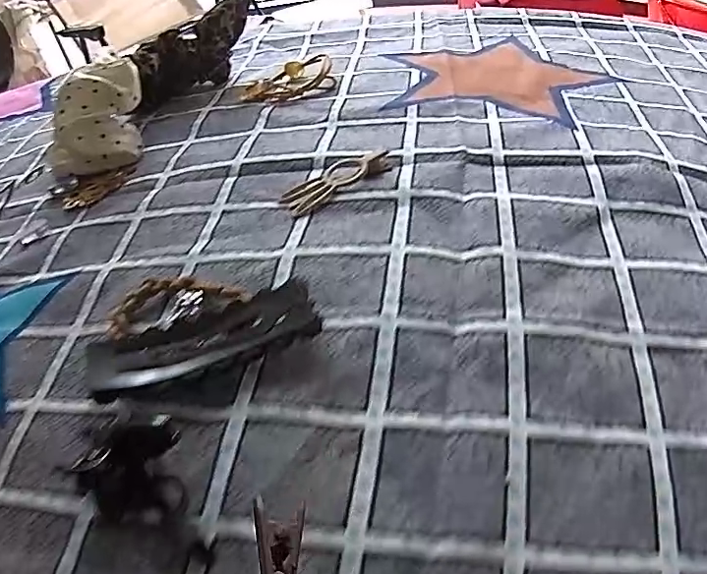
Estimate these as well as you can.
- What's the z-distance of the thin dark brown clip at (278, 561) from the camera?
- 12.2 centimeters
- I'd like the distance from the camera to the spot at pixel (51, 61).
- 181.5 centimeters
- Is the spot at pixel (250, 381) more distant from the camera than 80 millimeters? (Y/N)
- Y
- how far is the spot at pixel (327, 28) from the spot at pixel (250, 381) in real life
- 38.3 centimeters
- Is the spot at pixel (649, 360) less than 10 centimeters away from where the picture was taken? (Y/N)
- N
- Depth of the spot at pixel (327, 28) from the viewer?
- 48.2 centimeters
